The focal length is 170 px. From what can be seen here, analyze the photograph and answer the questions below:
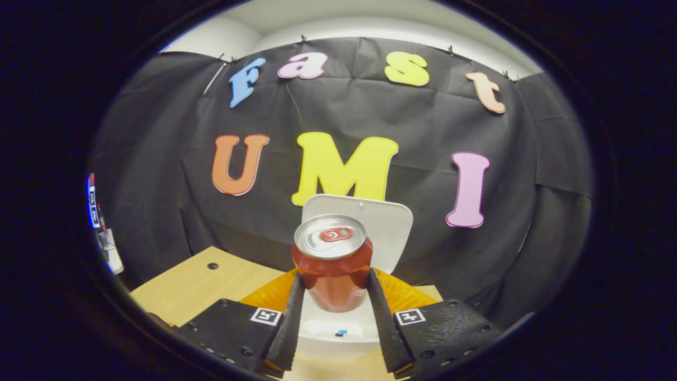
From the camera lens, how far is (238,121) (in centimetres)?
60.8

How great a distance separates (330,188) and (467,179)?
0.497 m

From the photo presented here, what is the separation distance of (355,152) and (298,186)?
248 millimetres

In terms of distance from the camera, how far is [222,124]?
2.020 ft

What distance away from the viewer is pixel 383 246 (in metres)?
0.291

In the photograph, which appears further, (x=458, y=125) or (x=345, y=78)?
(x=345, y=78)

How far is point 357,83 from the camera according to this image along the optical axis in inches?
20.75

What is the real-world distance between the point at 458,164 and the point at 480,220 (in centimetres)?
25.1

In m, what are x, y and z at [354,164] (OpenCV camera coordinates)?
(0.047, -0.121, 0.563)

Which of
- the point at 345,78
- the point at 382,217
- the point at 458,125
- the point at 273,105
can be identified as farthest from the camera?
the point at 273,105

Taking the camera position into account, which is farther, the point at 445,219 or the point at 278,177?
the point at 278,177

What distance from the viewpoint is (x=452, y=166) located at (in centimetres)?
48.9

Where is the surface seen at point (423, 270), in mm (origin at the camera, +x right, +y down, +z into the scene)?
(342, 344, 574)

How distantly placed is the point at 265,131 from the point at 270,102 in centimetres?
16.2

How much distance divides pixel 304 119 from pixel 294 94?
16.0cm

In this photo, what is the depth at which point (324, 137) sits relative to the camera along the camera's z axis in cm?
57.0

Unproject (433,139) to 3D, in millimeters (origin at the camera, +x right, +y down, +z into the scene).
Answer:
(333, -230, 503)

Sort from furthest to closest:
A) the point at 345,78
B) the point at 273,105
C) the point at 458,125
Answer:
the point at 273,105
the point at 345,78
the point at 458,125

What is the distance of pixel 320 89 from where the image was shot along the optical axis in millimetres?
550

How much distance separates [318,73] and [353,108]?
0.902 feet

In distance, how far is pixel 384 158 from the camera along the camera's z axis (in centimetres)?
54.4

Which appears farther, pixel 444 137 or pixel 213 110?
pixel 213 110

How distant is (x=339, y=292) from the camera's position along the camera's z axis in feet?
0.354
